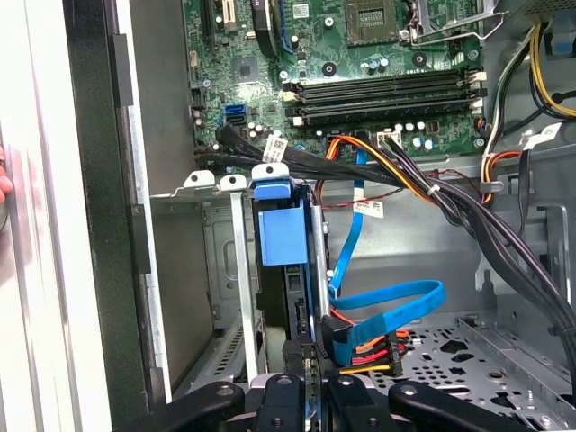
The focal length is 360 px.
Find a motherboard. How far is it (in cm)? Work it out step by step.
Pixel: (307, 72)
Endpoints: (190, 78), (485, 78)
Apparent size = 485 - 190 = 295 px
Physical size ≈ 24.2 cm
Distance = focal length · physical size / apparent size = 360 · 24.2 / 295 = 29.5 cm
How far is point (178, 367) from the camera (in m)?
0.221
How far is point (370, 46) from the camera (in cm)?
30.0
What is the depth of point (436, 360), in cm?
25.6
